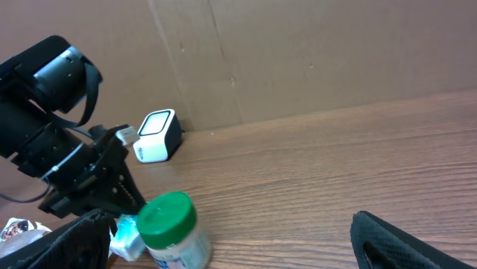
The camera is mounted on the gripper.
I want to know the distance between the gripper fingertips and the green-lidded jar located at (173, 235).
16.8 cm
